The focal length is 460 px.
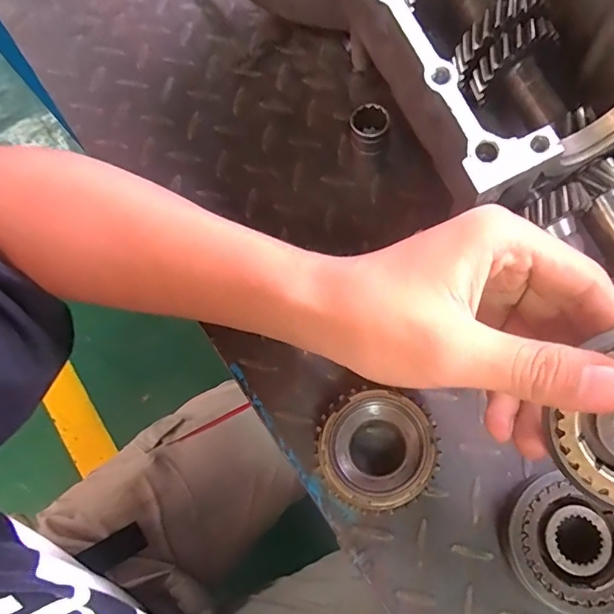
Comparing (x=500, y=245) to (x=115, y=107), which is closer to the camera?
(x=500, y=245)

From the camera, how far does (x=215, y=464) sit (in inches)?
21.76

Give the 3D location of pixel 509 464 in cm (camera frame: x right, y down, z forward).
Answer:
(11.7, 9.1, 24.5)

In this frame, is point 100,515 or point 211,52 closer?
point 211,52

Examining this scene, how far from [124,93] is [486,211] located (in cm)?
31.2

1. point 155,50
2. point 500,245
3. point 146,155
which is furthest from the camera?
point 155,50

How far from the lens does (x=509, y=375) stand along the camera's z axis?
0.157 meters

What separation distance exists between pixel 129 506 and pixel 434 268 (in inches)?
19.48

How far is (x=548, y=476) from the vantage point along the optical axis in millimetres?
220

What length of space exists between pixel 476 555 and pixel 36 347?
0.995ft

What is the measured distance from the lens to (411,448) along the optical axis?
238mm

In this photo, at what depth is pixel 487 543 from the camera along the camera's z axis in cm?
23.2

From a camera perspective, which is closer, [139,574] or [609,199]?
[609,199]

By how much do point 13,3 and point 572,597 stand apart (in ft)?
1.926

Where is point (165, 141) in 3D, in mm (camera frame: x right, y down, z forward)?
(-99, -117, 363)

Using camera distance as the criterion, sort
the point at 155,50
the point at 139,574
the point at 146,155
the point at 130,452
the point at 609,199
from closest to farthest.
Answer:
the point at 609,199 → the point at 146,155 → the point at 155,50 → the point at 139,574 → the point at 130,452

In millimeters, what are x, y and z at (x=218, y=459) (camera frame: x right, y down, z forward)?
(-103, 186, 555)

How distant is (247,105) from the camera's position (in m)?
0.367

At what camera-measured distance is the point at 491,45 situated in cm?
26.2

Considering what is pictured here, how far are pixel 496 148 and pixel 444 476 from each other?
0.174m

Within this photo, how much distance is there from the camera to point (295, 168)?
1.126ft

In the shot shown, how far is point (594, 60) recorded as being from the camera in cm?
26.6

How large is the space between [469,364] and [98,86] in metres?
0.367
